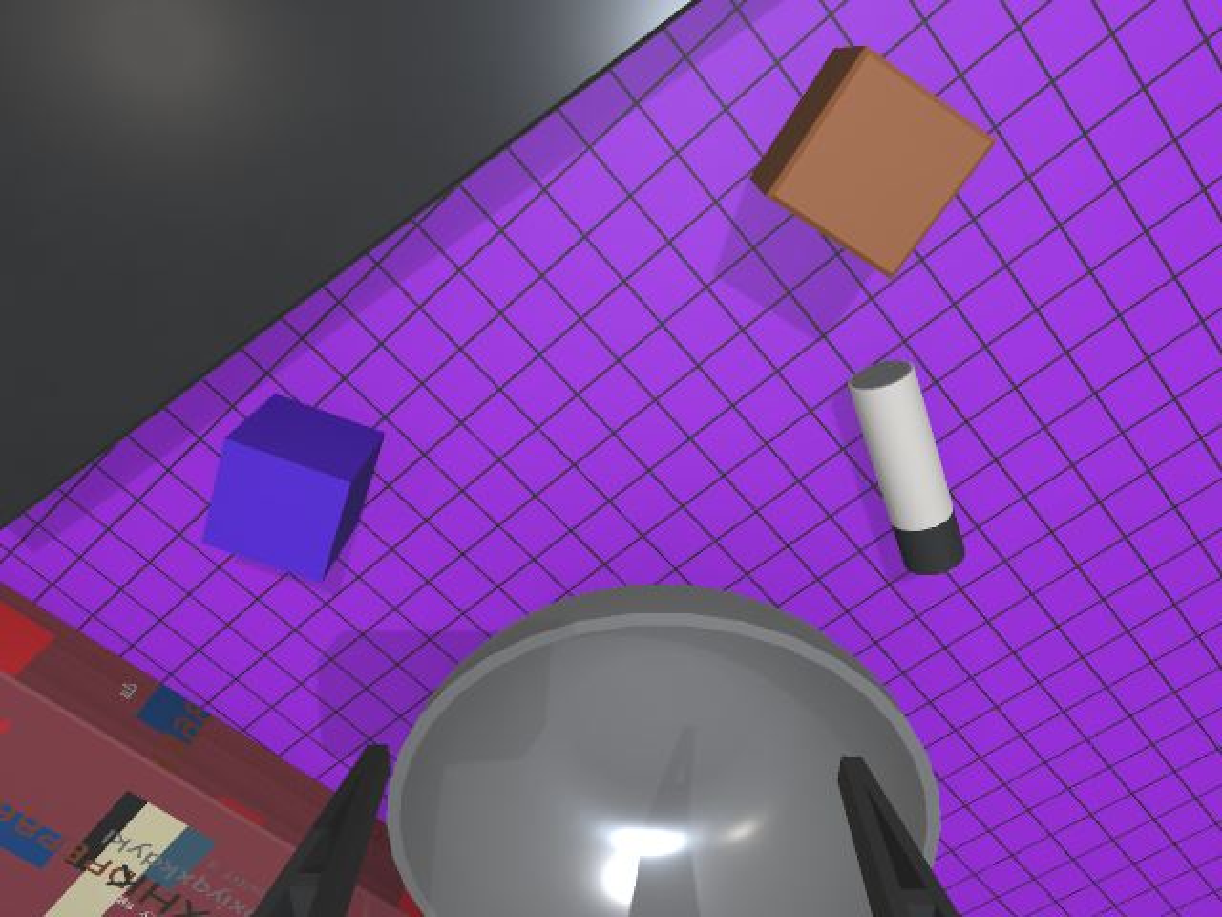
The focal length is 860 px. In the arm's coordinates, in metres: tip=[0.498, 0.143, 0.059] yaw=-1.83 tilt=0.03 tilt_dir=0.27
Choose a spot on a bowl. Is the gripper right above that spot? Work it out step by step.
Bowl: at (650, 765)
Going straight down, the gripper lands at: (623, 509)
Error right in the image: about 0.008 m
Error up in the image: about -0.078 m
Image right, in the arm's axes = (cos(yaw), sin(yaw)) = (cos(-1.83), sin(-1.83)) = (-0.256, -0.967)
Image up, in the arm's axes = (-sin(yaw), cos(yaw)) = (0.967, -0.256)
Move = error right * image right + error up * image up = 0.008 * (-0.256, -0.967) + (-0.078) * (0.967, -0.256) = (-0.077, 0.012) m
Target = tip + move = (0.498, 0.143) + (-0.077, 0.012) = (0.421, 0.155) m
Distance to move = sqrt((-0.077)^2 + 0.012^2) = 0.078 m
Lined up (within 0.02 m)? 0.078 >= 0.02, so no
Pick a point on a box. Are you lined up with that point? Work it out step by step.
Box: at (142, 791)
Going straight down, the gripper lands at: (623, 509)
Error right in the image: about -0.124 m
Error up in the image: about -0.075 m
Image right, in the arm's axes = (cos(yaw), sin(yaw)) = (cos(-1.83), sin(-1.83)) = (-0.256, -0.967)
Image up, in the arm's axes = (-sin(yaw), cos(yaw)) = (0.967, -0.256)
Move = error right * image right + error up * image up = -0.124 * (-0.256, -0.967) + (-0.075) * (0.967, -0.256) = (-0.041, 0.139) m
Target = tip + move = (0.498, 0.143) + (-0.041, 0.139) = (0.457, 0.282) m
Distance to move = sqrt((-0.041)^2 + 0.139^2) = 0.145 m
Lined up (within 0.02 m)? 0.145 >= 0.02, so no
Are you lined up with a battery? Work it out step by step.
Battery: at (907, 467)
Going straight down, the gripper lands at: (623, 509)
Error right in the image: about 0.062 m
Error up in the image: about 0.020 m
Image right, in the arm's axes = (cos(yaw), sin(yaw)) = (cos(-1.83), sin(-1.83)) = (-0.256, -0.967)
Image up, in the arm's axes = (-sin(yaw), cos(yaw)) = (0.967, -0.256)
Move = error right * image right + error up * image up = 0.062 * (-0.256, -0.967) + 0.020 * (0.967, -0.256) = (0.003, -0.065) m
Target = tip + move = (0.498, 0.143) + (0.003, -0.065) = (0.501, 0.078) m
Distance to move = sqrt(0.003^2 + (-0.065)^2) = 0.065 m
Lined up (within 0.02 m)? 0.065 >= 0.02, so no
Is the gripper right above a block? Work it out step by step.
Block: at (291, 486)
Going straight down, the gripper lands at: (623, 509)
Error right in the image: about -0.071 m
Error up in the image: about 0.017 m
Image right, in the arm's axes = (cos(yaw), sin(yaw)) = (cos(-1.83), sin(-1.83)) = (-0.256, -0.967)
Image up, in the arm's axes = (-sin(yaw), cos(yaw)) = (0.967, -0.256)
Move = error right * image right + error up * image up = -0.071 * (-0.256, -0.967) + 0.017 * (0.967, -0.256) = (0.035, 0.064) m
Target = tip + move = (0.498, 0.143) + (0.035, 0.064) = (0.533, 0.207) m
Distance to move = sqrt(0.035^2 + 0.064^2) = 0.073 m
Lined up (within 0.02 m)? 0.073 >= 0.02, so no
